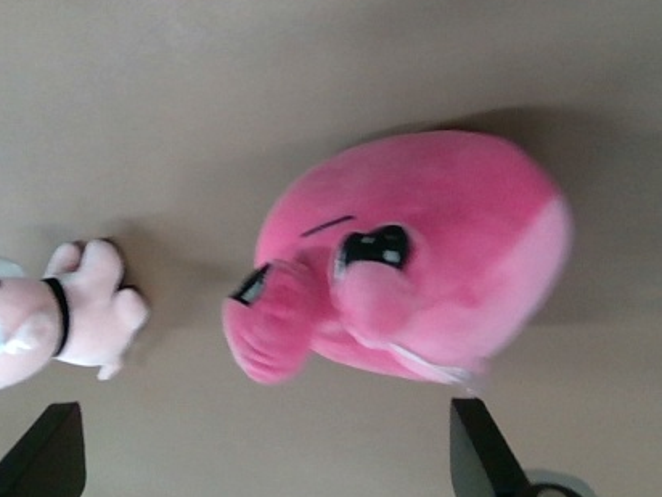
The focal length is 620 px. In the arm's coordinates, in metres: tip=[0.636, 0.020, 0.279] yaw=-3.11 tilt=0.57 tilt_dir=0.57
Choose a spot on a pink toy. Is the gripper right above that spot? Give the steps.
Pink toy: at (410, 254)
Going straight down, the gripper lands at: (465, 172)
Gap right in the image ~ -0.002 m
Gap up in the image ~ -0.012 m
Image right, in the arm's axes = (cos(yaw), sin(yaw)) = (cos(-3.11), sin(-3.11)) = (-1.000, -0.032)
Image up, in the arm's axes = (-sin(yaw), cos(yaw)) = (0.032, -1.000)
Move = gap right * image right + gap up * image up = -0.002 * (-1.000, -0.032) + (-0.012) * (0.032, -1.000) = (0.002, 0.012) m
New position = tip + move = (0.636, 0.020) + (0.002, 0.012) = (0.638, 0.032) m
Distance to move = sqrt(0.002**2 + 0.012**2) = 0.012 m
Lined up (within 0.02 m)? 0.012 < 0.02, so yes
